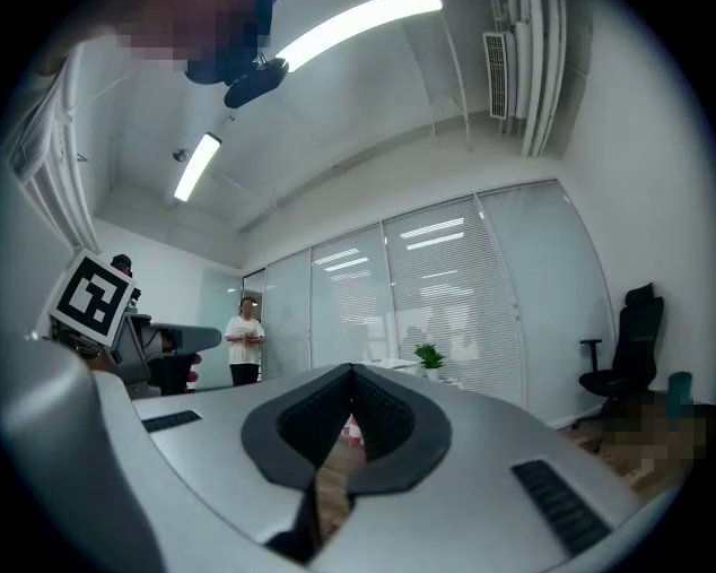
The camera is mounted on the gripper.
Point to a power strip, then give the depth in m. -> I can't tell, because I don't see any power strip.
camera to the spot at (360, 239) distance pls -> It's 2.07 m away.
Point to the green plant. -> (428, 357)
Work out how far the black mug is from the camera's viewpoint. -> This photo doesn't show any black mug.
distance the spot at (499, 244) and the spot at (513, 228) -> My estimate is 0.24 m.
